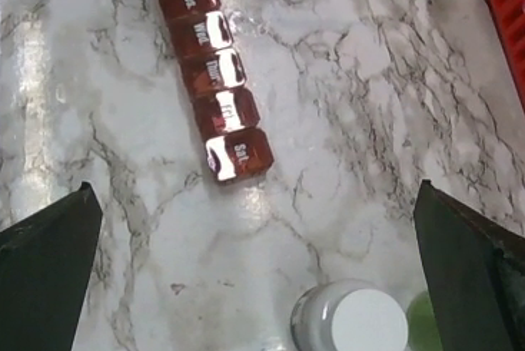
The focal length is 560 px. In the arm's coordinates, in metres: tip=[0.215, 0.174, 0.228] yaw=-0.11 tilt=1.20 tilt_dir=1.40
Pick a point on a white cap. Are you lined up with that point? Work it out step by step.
White cap: pixel (369, 321)
Where the gripper would land if it went straight down: (211, 274)
Error right in the picture ≈ 0.073 m
Error up in the picture ≈ -0.029 m
Picture right, in the arm's axes = (cos(yaw), sin(yaw)) = (cos(-0.11), sin(-0.11)) = (0.994, -0.110)
Picture up, in the arm's axes = (-sin(yaw), cos(yaw)) = (0.110, 0.994)
Move = error right · picture right + error up · picture up = 0.073 · (0.994, -0.110) + (-0.029) · (0.110, 0.994) = (0.069, -0.037) m
Goal = tip + move = (0.215, 0.174) + (0.069, -0.037) = (0.284, 0.137) m
Length of the move = √(0.069² + (-0.037)²) = 0.078 m
Lined up (within 0.02 m)? 0.078 ≥ 0.02, so no
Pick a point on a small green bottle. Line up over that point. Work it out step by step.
Small green bottle: pixel (421, 315)
Where the gripper would land if it went straight down: (211, 274)
Error right in the picture ≈ 0.129 m
Error up in the picture ≈ -0.026 m
Picture right, in the arm's axes = (cos(yaw), sin(yaw)) = (cos(-0.11), sin(-0.11)) = (0.994, -0.110)
Picture up, in the arm's axes = (-sin(yaw), cos(yaw)) = (0.110, 0.994)
Move = error right · picture right + error up · picture up = 0.129 · (0.994, -0.110) + (-0.026) · (0.110, 0.994) = (0.125, -0.040) m
Goal = tip + move = (0.215, 0.174) + (0.125, -0.040) = (0.340, 0.134) m
Length of the move = √(0.125² + (-0.040)²) = 0.131 m
Lined up already (within 0.02 m)? 0.131 ≥ 0.02, so no
